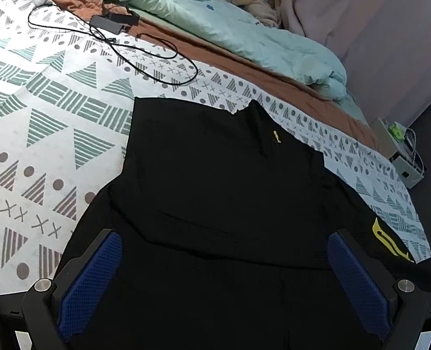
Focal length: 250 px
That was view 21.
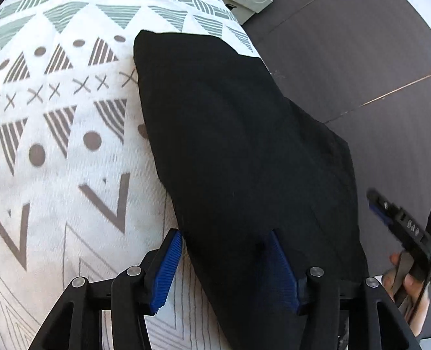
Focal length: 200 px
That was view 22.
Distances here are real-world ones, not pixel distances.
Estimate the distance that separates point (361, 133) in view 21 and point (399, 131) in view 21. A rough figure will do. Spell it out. seventy-four centimetres
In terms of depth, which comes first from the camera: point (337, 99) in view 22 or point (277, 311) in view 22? point (277, 311) in view 22
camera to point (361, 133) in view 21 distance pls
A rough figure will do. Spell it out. ninety-four centimetres
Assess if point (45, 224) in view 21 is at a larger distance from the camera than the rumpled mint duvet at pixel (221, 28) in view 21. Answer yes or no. no
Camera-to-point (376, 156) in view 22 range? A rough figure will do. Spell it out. seventy-two centimetres
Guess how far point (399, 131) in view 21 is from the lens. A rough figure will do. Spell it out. one hundred thirty-six centimetres
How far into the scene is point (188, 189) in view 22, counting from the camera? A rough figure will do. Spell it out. twelve centimetres
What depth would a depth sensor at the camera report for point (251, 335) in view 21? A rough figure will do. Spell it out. twenty-five centimetres
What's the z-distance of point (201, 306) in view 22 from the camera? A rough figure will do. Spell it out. twelve centimetres
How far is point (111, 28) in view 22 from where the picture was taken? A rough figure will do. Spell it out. fourteen centimetres
